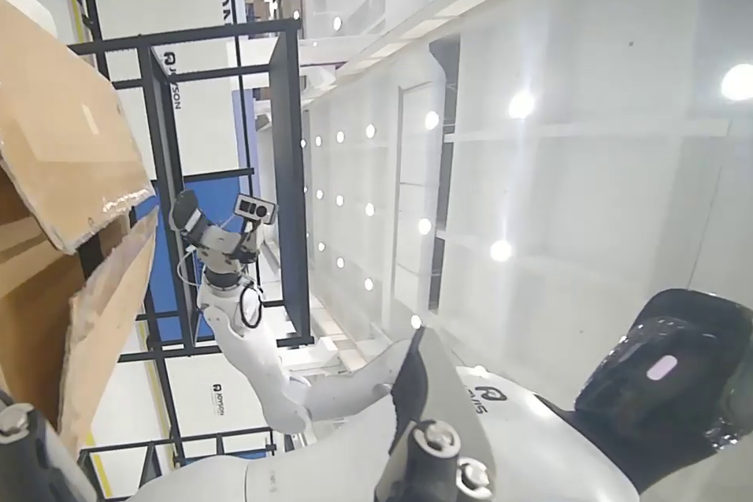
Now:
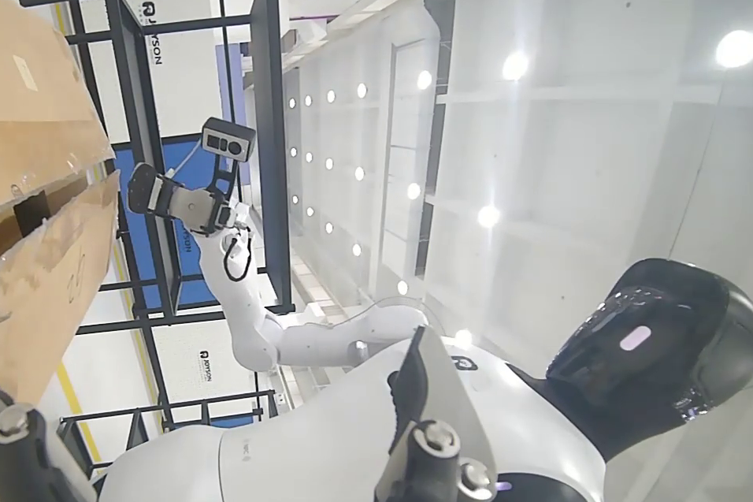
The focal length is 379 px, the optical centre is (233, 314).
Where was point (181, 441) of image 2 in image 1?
[204, 473]
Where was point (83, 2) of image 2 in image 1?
[112, 53]
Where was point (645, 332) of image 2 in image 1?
[671, 361]
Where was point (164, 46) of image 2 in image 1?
[184, 92]
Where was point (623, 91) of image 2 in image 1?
[630, 127]
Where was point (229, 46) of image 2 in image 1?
[244, 92]
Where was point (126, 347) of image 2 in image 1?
[140, 379]
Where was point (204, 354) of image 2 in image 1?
[217, 387]
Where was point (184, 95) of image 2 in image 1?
[204, 137]
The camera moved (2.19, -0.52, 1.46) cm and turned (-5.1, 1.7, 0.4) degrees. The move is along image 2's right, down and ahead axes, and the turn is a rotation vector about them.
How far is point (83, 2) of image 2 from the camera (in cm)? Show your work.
In image 1: (112, 53)
Lens distortion: too large to triangulate
Depth ≈ 244.8 cm
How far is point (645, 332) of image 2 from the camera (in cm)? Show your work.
In image 1: (671, 361)
Lens distortion: too large to triangulate
Depth ≈ 41.8 cm
